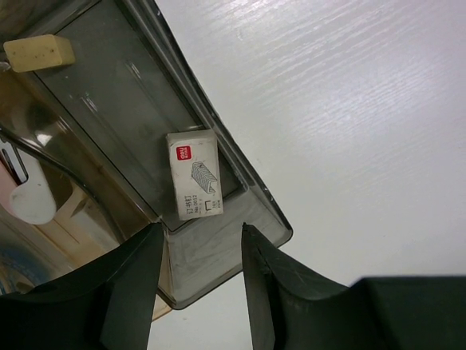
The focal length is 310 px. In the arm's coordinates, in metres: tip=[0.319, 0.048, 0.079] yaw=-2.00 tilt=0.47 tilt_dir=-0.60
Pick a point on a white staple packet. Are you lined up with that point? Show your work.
White staple packet: pixel (194, 174)
Where the gripper would land: (195, 189)
Error right in the picture ≈ -0.001 m
Error up in the picture ≈ 0.009 m
Picture right, in the arm's axes = (cos(yaw), sin(yaw)) = (cos(-2.00), sin(-2.00)) = (-0.416, -0.909)
Picture up, in the arm's axes = (-sin(yaw), cos(yaw)) = (0.909, -0.416)
Move = error right × picture right + error up × picture up = -0.001 × (-0.416, -0.909) + 0.009 × (0.909, -0.416) = (0.009, -0.003) m
Target = tip + move = (0.319, 0.048) + (0.009, -0.003) = (0.328, 0.045) m
Length of the move = √(0.009² + (-0.003)²) = 0.009 m
Lined up (within 0.02 m)? 0.009 < 0.02, so yes
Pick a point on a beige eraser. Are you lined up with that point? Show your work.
Beige eraser: pixel (39, 52)
Where the gripper would land: (195, 189)
Error right in the picture ≈ -0.068 m
Error up in the picture ≈ 0.079 m
Picture right, in the arm's axes = (cos(yaw), sin(yaw)) = (cos(-2.00), sin(-2.00)) = (-0.416, -0.909)
Picture up, in the arm's axes = (-sin(yaw), cos(yaw)) = (0.909, -0.416)
Move = error right × picture right + error up × picture up = -0.068 × (-0.416, -0.909) + 0.079 × (0.909, -0.416) = (0.100, 0.029) m
Target = tip + move = (0.319, 0.048) + (0.100, 0.029) = (0.419, 0.077) m
Length of the move = √(0.100² + 0.029²) = 0.104 m
Lined up (within 0.02 m)? 0.104 ≥ 0.02, so no
